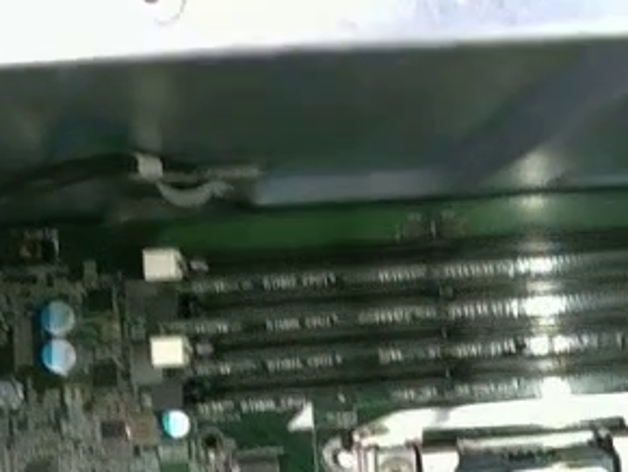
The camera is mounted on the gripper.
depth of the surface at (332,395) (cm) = 21.5
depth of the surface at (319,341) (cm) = 21.5
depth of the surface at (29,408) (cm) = 20.6
